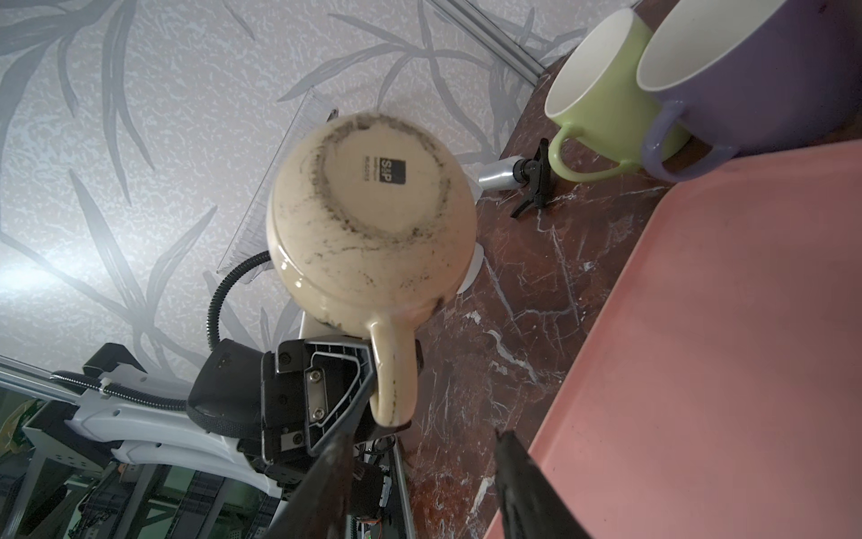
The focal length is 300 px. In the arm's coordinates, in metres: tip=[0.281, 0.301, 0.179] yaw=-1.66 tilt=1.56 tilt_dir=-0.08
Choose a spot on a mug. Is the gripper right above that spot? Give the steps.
Mug: pixel (372, 210)
Going straight down, the gripper lands: below the picture
Gap right in the picture ≈ 0.036 m
Gap up in the picture ≈ 0.056 m
Picture right, in the arm's axes = (cos(yaw), sin(yaw)) = (cos(-1.66), sin(-1.66)) = (-0.089, -0.996)
Picture up, in the arm's axes = (-sin(yaw), cos(yaw)) = (0.996, -0.089)
Move = gap right × picture right + gap up × picture up = 0.036 × (-0.089, -0.996) + 0.056 × (0.996, -0.089) = (0.053, -0.041) m
Target = tip + move = (0.281, 0.301) + (0.053, -0.041) = (0.334, 0.260) m
Distance to move = √(0.053² + (-0.041)²) = 0.067 m
Lined up (within 0.02 m)? 0.067 ≥ 0.02, so no
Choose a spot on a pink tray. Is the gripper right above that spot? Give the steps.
Pink tray: pixel (698, 436)
Going straight down, the gripper lands: below the picture
Gap right in the picture ≈ 0.028 m
Gap up in the picture ≈ 0.047 m
Picture right, in the arm's axes = (cos(yaw), sin(yaw)) = (cos(-1.66), sin(-1.66)) = (-0.089, -0.996)
Picture up, in the arm's axes = (-sin(yaw), cos(yaw)) = (0.996, -0.089)
Move = gap right × picture right + gap up × picture up = 0.028 × (-0.089, -0.996) + 0.047 × (0.996, -0.089) = (0.044, -0.032) m
Target = tip + move = (0.281, 0.301) + (0.044, -0.032) = (0.325, 0.269) m
Distance to move = √(0.044² + (-0.032)²) = 0.054 m
Lined up (within 0.02 m)? 0.054 ≥ 0.02, so no
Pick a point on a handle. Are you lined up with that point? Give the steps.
Handle: pixel (719, 154)
Going straight down, the gripper lands: below the picture
Gap right in the picture ≈ 0.158 m
Gap up in the picture ≈ 0.151 m
Picture right, in the arm's axes = (cos(yaw), sin(yaw)) = (cos(-1.66), sin(-1.66)) = (-0.089, -0.996)
Picture up, in the arm's axes = (-sin(yaw), cos(yaw)) = (0.996, -0.089)
Move = gap right × picture right + gap up × picture up = 0.158 × (-0.089, -0.996) + 0.151 × (0.996, -0.089) = (0.136, -0.171) m
Target = tip + move = (0.281, 0.301) + (0.136, -0.171) = (0.417, 0.130) m
Distance to move = √(0.136² + (-0.171)²) = 0.218 m
Lined up (within 0.02 m)? 0.218 ≥ 0.02, so no
